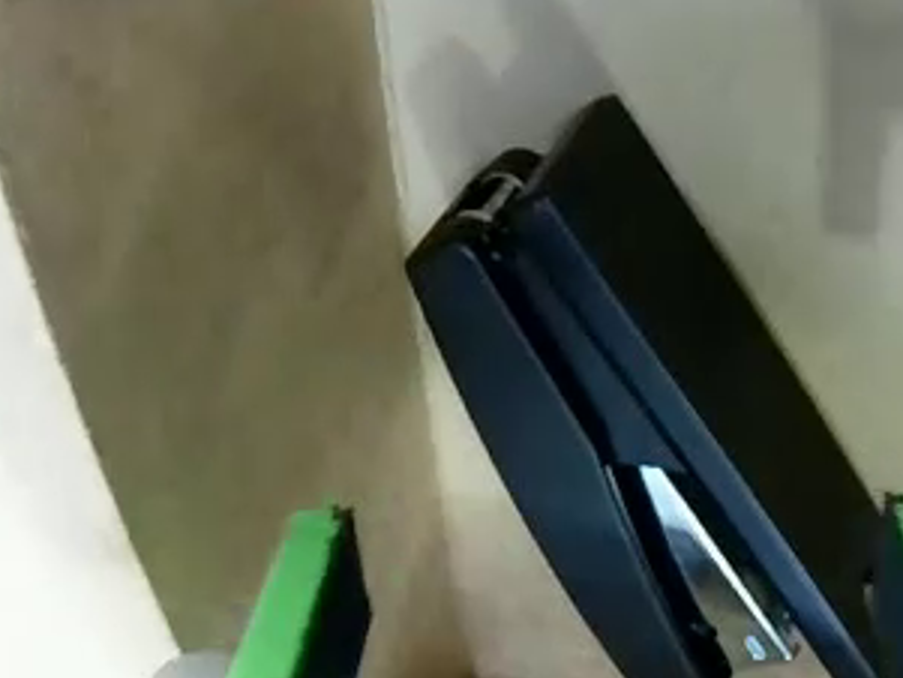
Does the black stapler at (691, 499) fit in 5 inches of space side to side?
Yes

